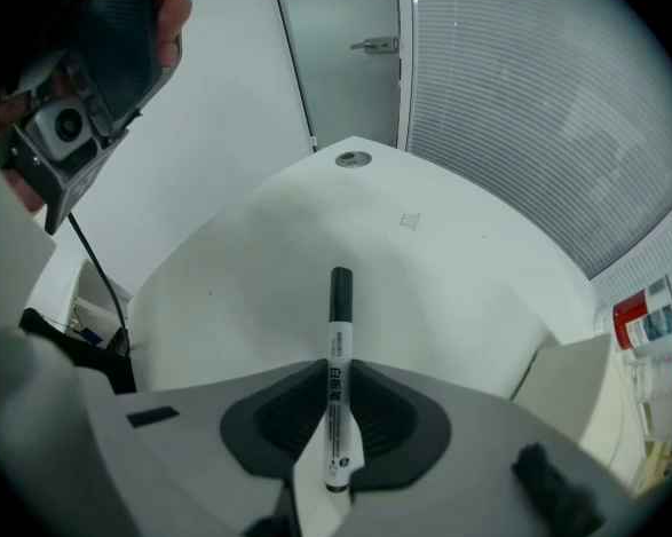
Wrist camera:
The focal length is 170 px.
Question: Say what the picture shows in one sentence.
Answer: A wide-angle view from your gripper shows a white marker with a black cap between its fingers, in front of a white desk.

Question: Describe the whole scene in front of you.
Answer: A black-capped white marker is between your dark gripper fingers, with a mostly bare white desk beyond it. A hand holds a grey device with a camera lens at the upper left, and a door with a metal handle is in the background. A ridged, translucent-looking panel stands behind the desk on the right, near a red and white container.

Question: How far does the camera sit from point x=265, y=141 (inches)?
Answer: That's 45.7 inches.

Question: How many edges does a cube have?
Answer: Twelve edges

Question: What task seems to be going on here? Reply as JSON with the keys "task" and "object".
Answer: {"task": "holding or handling a marker with the gripper above a desk", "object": "black-capped white marker"}

